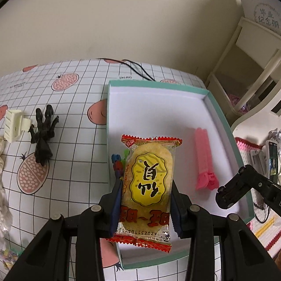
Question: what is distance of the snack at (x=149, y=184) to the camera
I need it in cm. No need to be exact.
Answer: It's roughly 10cm from the lens.

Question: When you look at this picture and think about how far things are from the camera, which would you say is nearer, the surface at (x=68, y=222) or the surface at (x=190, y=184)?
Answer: Closer: the surface at (x=68, y=222)

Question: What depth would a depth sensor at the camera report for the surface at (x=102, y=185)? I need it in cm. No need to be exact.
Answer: The camera is 17cm from the surface at (x=102, y=185).

